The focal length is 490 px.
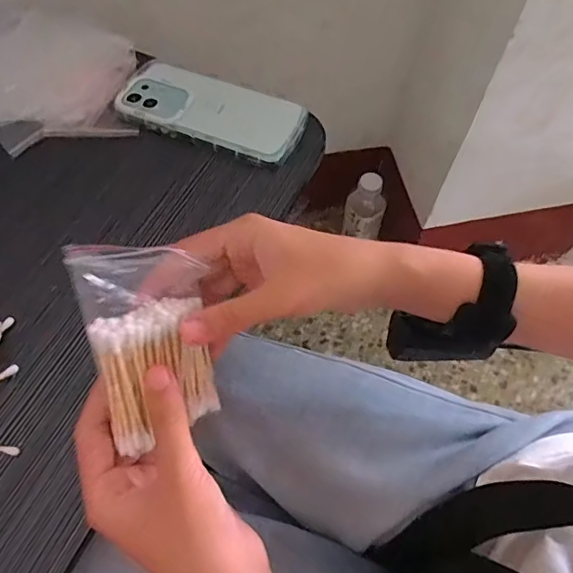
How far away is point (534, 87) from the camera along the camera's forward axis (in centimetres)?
55.7

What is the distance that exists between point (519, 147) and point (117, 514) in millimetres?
641

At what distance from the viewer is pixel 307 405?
0.36 metres

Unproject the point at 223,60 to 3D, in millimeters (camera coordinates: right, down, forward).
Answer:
(-84, -301, 654)

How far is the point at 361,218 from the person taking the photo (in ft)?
2.78

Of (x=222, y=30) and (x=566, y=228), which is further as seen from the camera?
(x=566, y=228)

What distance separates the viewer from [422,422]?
14.26 inches

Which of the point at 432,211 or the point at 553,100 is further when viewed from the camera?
the point at 432,211

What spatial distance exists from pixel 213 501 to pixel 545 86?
0.57m

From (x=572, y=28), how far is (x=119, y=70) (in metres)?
0.47

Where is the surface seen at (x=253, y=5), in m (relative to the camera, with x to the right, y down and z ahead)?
(-0.041, -0.353, 0.617)

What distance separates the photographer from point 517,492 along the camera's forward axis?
30.7 cm

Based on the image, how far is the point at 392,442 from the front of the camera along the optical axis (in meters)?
0.35

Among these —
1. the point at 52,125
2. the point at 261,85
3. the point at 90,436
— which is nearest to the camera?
the point at 90,436

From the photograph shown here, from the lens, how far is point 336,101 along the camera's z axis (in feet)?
2.55

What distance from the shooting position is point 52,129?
42.9 centimetres

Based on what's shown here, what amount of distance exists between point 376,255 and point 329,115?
1.944 feet

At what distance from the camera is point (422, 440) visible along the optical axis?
0.35 m

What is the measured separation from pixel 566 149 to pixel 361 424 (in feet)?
1.80

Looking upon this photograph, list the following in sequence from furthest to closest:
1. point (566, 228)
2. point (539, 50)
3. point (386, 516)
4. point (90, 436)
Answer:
point (566, 228), point (539, 50), point (386, 516), point (90, 436)

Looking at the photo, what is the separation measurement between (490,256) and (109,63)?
0.39m

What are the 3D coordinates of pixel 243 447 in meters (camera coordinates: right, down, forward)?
(-0.031, 0.116, 0.354)
